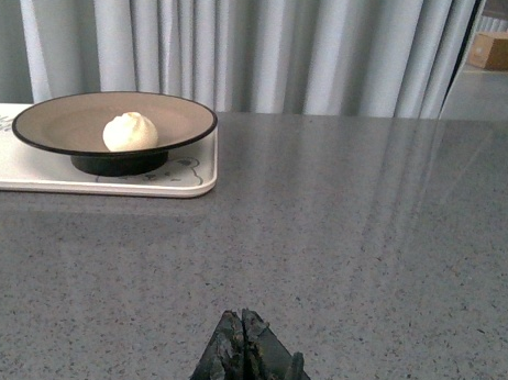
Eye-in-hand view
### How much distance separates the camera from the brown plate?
535 mm

